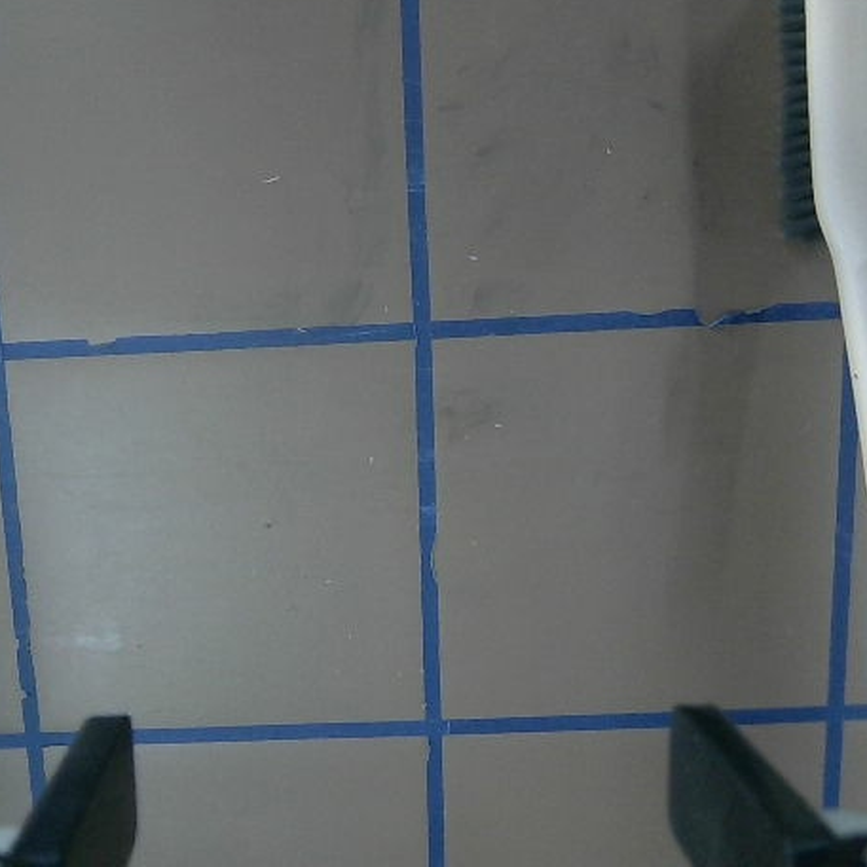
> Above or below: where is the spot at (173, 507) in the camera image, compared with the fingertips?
Above.
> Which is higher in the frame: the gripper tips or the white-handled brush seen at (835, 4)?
The white-handled brush seen at (835, 4).
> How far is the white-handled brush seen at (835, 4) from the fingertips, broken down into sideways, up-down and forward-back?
Right: 22.0 cm, up: 22.2 cm, forward: 27.4 cm.
